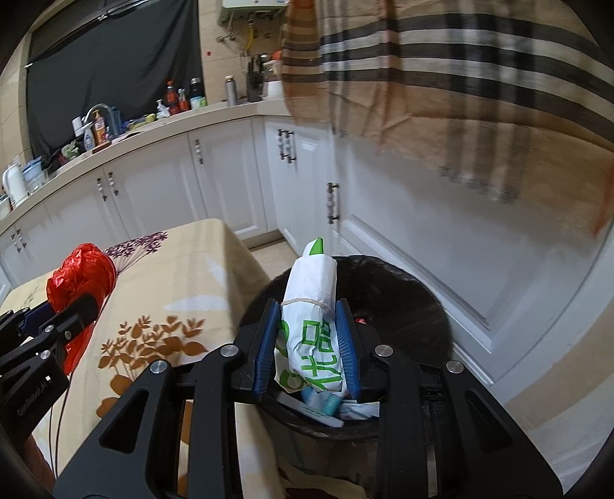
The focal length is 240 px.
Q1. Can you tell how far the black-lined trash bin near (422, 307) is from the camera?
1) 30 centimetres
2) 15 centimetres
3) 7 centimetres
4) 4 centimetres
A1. 1

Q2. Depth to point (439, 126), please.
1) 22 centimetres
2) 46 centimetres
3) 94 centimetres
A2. 1

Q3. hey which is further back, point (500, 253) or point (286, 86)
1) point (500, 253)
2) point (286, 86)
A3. 2

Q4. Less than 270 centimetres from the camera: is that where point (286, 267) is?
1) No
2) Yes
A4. 2

